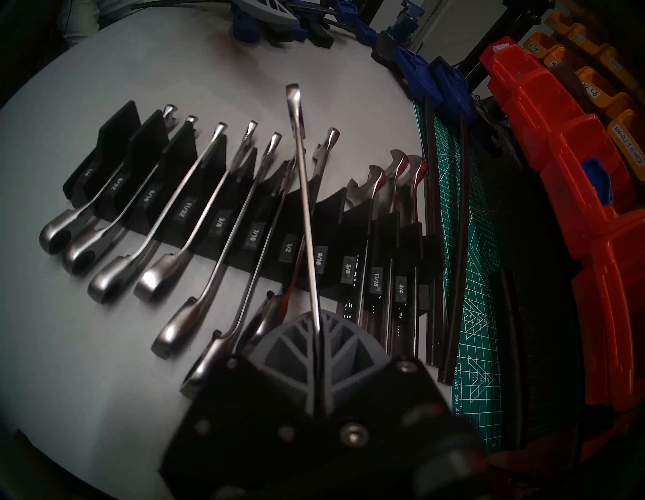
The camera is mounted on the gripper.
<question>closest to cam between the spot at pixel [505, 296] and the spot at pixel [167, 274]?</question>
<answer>the spot at pixel [167, 274]</answer>
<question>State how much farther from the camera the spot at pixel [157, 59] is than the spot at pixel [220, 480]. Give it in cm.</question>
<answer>14.9cm</answer>
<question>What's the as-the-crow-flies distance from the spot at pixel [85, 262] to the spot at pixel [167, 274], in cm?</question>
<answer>4.2cm</answer>
